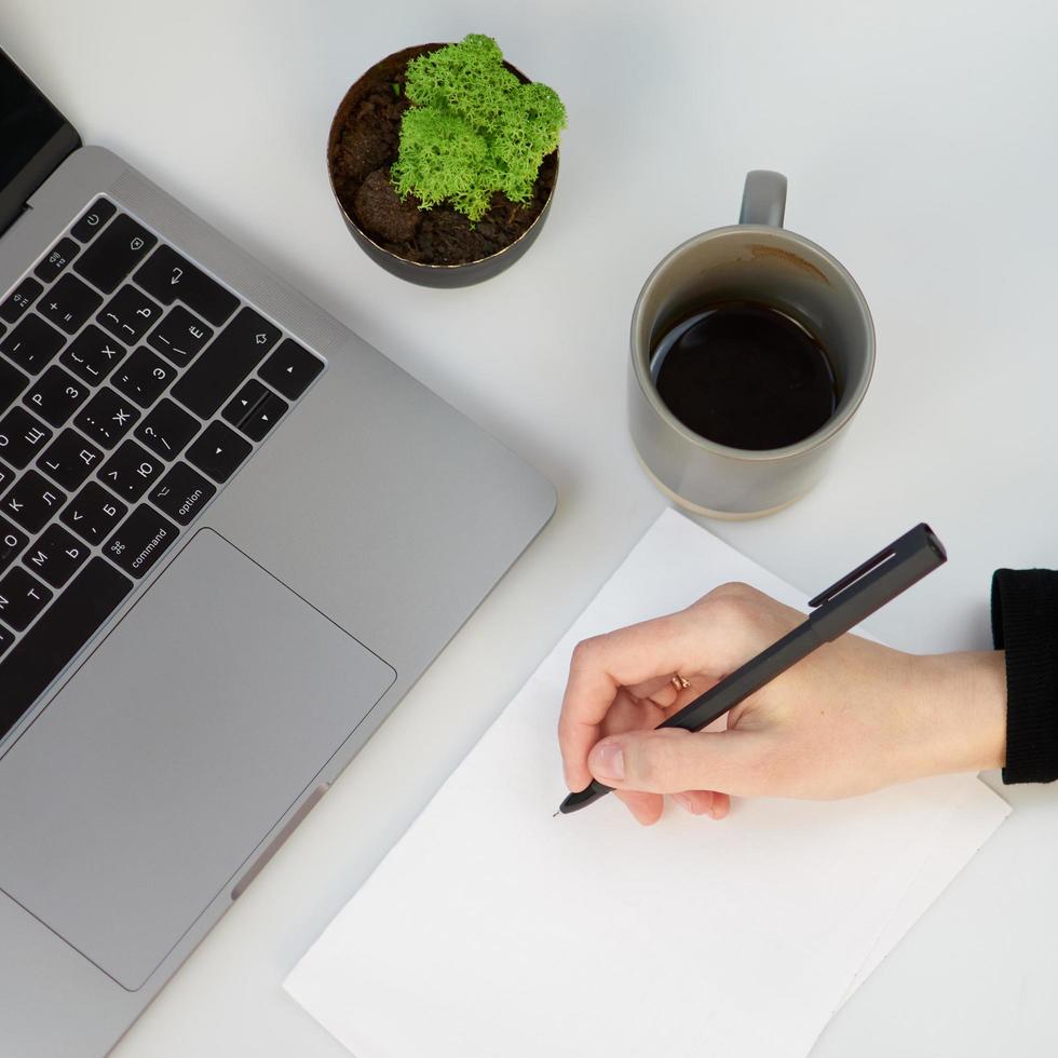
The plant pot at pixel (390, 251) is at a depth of 61.7 centimeters.
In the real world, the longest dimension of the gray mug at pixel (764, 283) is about 11.8 centimeters.
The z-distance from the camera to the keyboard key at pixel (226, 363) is 62.5 centimeters.
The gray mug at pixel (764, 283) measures 8.2 centimeters across.
